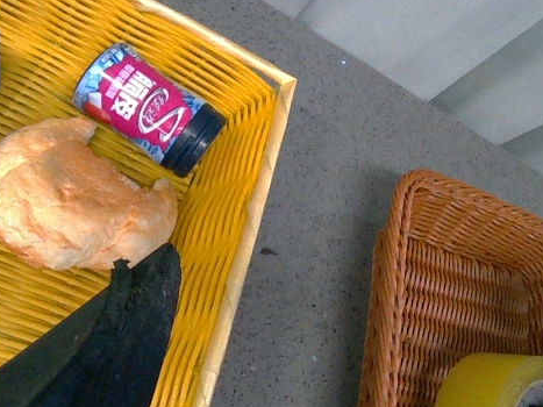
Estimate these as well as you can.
**Question:** 31 cm forward along the gripper axis — would that still leave it short of the basket located at (56, 9)?
**Answer:** No.

**Question:** 9 cm forward along the gripper axis — would that still leave it short of the tape located at (487, 387)?
**Answer:** Yes.

**Question:** Do I correct left or right to get aligned with the basket located at (56, 9)?
**Answer:** Left, judging by the image.

**Question:** Relative to my gripper, is the tape located at (487, 387) on the left or the right?
**Answer:** Right, as far as I can tell.

